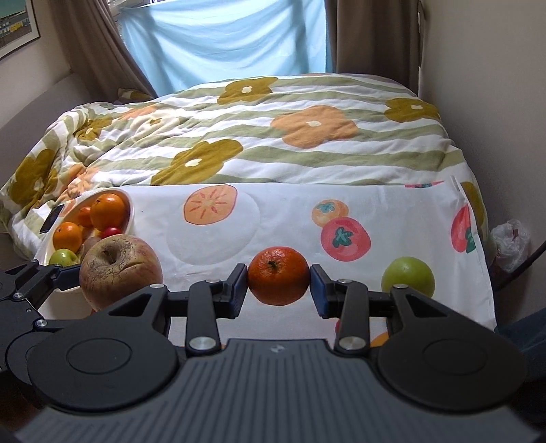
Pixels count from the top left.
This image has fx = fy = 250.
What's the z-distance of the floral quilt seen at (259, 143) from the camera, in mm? 759 millimetres
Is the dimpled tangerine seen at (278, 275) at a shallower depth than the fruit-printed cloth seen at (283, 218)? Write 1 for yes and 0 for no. 1
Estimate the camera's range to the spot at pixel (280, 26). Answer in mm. 1179 millimetres
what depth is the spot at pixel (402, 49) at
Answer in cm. 103.1 centimetres
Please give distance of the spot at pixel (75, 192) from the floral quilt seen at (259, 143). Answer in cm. 76.1 centimetres
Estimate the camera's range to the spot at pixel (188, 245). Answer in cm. 30.8 centimetres
